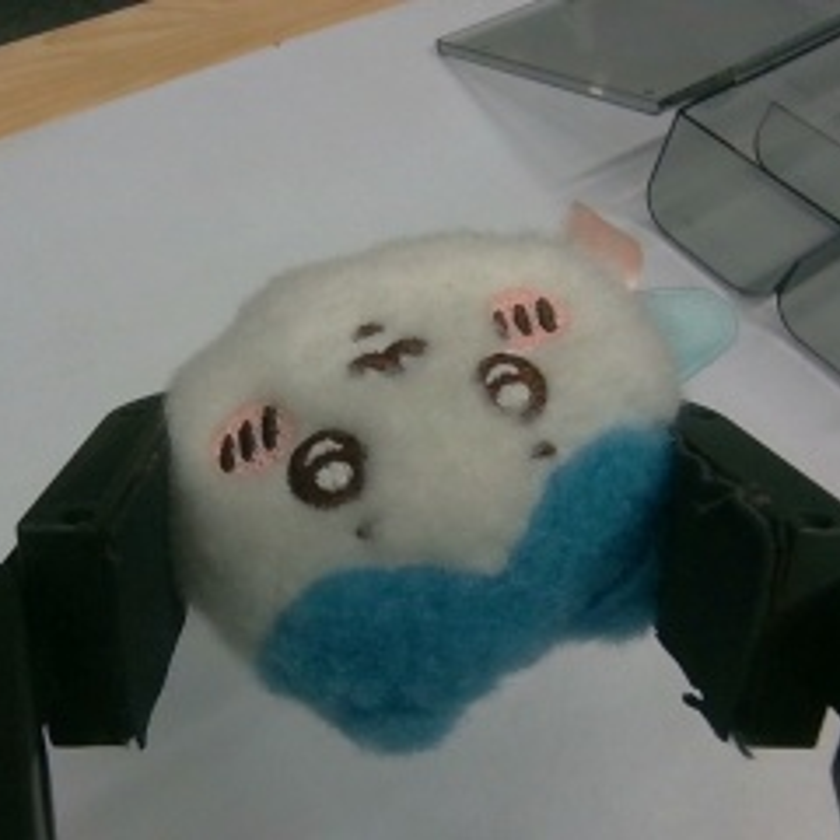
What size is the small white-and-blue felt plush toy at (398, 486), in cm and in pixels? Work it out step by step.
Actual span ≈ 7.6 cm
Edge pixels: (189, 600), (728, 308)
Span in pixels = √((728 - 189)² + (600 - 308)²) = 613 px
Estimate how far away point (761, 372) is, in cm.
25.1
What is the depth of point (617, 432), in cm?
7.4
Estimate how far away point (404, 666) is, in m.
0.07
